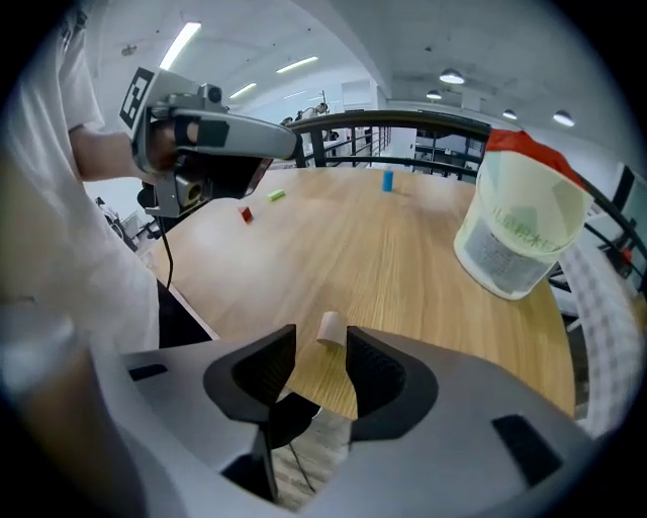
Query: Find a pale block. Give the pixel, then the depth in mm.
Result: (330,328), 163 mm
Query: Distance from camera to pixel (203,234): does it exceed 300 mm?
Result: Yes
